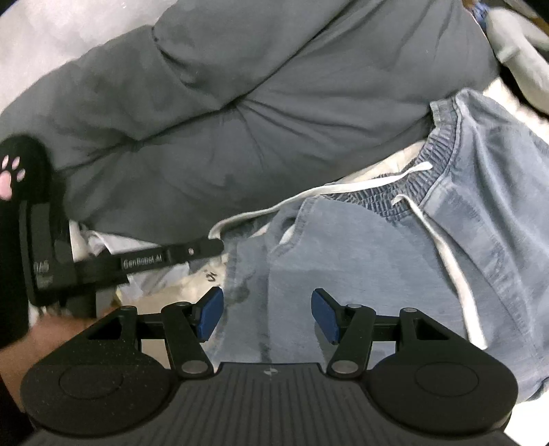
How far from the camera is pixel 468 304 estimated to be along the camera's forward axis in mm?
177

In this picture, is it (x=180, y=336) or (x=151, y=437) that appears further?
(x=180, y=336)

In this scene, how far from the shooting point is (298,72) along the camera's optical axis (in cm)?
29.1

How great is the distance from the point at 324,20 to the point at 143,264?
33.4 cm

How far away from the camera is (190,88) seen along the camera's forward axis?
0.943ft

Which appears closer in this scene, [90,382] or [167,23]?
[90,382]

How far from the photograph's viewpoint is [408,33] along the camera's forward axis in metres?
0.235

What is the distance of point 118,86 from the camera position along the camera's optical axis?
10.69 inches

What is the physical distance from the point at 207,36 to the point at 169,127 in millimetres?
139

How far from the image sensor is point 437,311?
0.619 feet

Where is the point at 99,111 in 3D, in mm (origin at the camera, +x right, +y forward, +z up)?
(-247, 283, 173)

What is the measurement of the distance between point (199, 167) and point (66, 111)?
24.3 centimetres

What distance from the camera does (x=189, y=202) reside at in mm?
383

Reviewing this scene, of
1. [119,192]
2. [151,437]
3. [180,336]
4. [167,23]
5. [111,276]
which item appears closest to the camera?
[151,437]

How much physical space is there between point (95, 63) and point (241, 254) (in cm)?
38.0

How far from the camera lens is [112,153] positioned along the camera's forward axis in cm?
33.1

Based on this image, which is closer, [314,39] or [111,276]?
[111,276]

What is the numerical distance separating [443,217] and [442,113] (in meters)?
0.152

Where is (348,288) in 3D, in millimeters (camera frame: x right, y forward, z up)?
(71, 227, -53)

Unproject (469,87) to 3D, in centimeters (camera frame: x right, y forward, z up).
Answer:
(29.5, 25.2, 21.4)

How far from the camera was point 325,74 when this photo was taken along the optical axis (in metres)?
0.290

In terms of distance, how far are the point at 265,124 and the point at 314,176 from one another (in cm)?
10.5

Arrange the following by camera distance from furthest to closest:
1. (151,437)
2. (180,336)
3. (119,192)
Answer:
(119,192) > (180,336) > (151,437)
